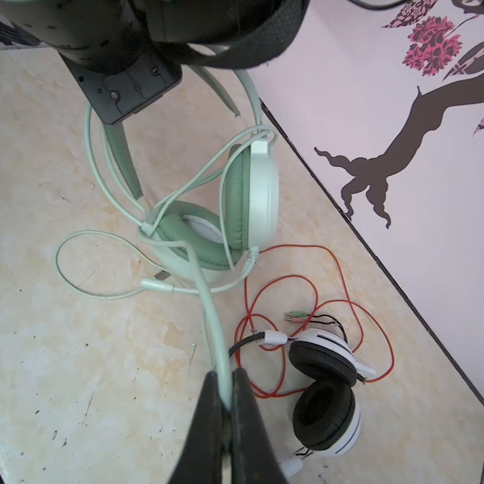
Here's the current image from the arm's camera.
**Let's figure out how wide the ear cup seen at (324, 410) is. No need to be exact. Reply in plain English.**
Edge to edge, the ear cup seen at (324, 410) spans 10 centimeters.

**The ear cup seen at (324, 410) is how far from the camera? No need to be exact. Reply in plain English.**
The depth of the ear cup seen at (324, 410) is 38 centimeters.

